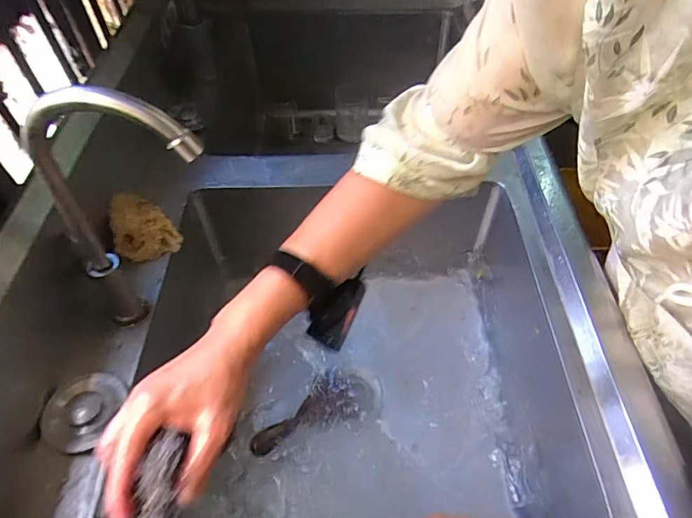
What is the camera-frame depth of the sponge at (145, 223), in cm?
66.3
